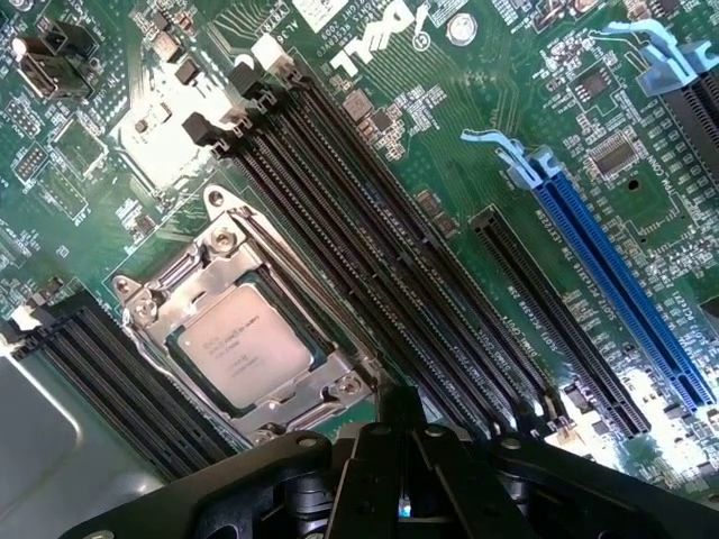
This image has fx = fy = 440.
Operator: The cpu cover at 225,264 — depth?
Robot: 0.152 m
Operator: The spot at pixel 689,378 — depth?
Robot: 0.133 m
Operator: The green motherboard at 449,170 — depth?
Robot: 0.136 m
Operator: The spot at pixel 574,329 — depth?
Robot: 0.134 m
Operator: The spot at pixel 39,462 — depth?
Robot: 0.174 m
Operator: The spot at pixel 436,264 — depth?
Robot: 0.141 m
